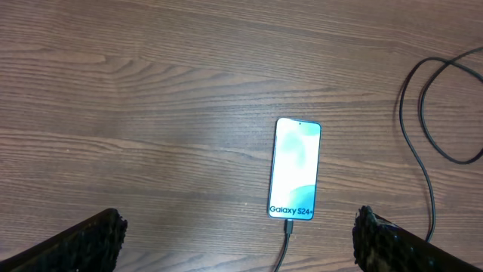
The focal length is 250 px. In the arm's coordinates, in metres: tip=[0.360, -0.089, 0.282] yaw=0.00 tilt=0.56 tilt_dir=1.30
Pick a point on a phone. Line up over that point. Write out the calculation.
Phone: pixel (297, 132)
Where the gripper would land: (209, 173)
Offset right in the picture: about 0.140 m
Offset up in the picture: about 0.066 m
Picture right, in the arm's axes = (cos(yaw), sin(yaw)) = (cos(0.00), sin(0.00)) = (1.000, 0.000)
Picture up, in the arm's axes = (-sin(yaw), cos(yaw)) = (0.000, 1.000)
Move = offset right * picture right + offset up * picture up = 0.140 * (1.000, 0.000) + 0.066 * (0.000, 1.000) = (0.140, 0.066) m
New position = tip + move = (0.360, -0.089) + (0.140, 0.066) = (0.500, -0.023) m
Distance to move = sqrt(0.140^2 + 0.066^2) = 0.155 m
Already lined up (within 0.02 m)? 0.155 >= 0.02, so no
